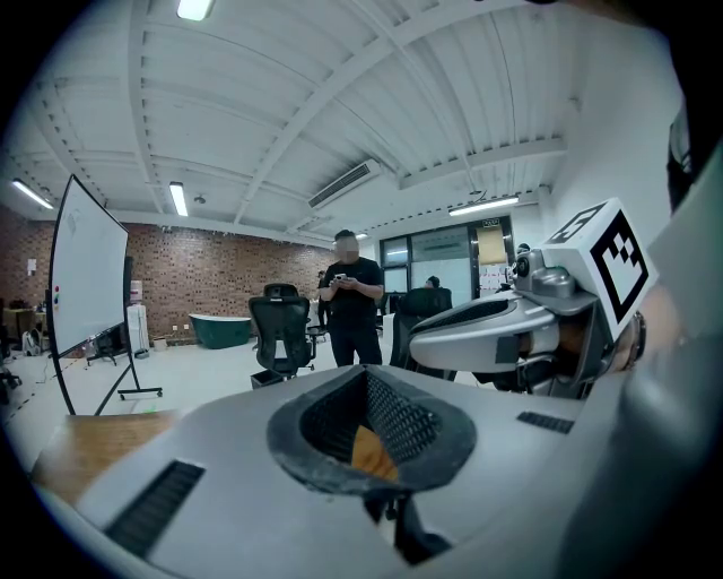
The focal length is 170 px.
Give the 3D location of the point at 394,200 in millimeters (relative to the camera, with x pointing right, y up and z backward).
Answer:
(698, 1822, -3383)

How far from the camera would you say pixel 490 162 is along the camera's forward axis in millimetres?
1654

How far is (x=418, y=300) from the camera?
100.2 centimetres

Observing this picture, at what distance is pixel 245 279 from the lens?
3689 mm

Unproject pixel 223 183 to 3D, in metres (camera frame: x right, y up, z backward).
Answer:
(-2.411, 1.775, -2.200)

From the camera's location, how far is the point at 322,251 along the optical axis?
562.4 centimetres

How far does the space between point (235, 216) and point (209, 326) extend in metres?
2.601

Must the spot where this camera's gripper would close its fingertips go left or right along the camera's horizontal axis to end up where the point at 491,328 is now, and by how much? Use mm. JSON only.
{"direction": "right", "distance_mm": 79}

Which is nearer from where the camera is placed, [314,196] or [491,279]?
[314,196]

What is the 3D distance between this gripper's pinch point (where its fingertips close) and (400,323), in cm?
100.4

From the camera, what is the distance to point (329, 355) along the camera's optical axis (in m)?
2.783

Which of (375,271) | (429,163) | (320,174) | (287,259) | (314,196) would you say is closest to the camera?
(375,271)

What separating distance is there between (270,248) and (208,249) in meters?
1.567

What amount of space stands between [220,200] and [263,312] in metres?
3.160

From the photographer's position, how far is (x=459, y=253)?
3.917 m

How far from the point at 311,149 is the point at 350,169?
2.263 feet

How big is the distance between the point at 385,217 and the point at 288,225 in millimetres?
2673

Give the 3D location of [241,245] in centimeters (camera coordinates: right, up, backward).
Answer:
(-296.1, 98.0, -361.0)

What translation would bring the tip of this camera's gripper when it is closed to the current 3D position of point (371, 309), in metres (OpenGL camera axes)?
(0.064, -0.133, -1.233)

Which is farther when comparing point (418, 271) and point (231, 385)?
point (418, 271)

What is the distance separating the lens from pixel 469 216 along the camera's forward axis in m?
3.537

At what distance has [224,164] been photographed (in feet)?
5.799

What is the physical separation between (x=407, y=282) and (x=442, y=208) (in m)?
2.197

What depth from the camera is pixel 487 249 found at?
3427 millimetres

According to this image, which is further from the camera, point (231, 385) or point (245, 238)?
point (245, 238)

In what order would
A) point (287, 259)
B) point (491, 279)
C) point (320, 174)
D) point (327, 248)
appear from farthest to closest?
point (327, 248) > point (287, 259) > point (491, 279) > point (320, 174)

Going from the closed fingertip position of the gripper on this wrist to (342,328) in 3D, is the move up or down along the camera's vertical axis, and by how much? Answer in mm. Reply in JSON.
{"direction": "down", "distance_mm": 290}
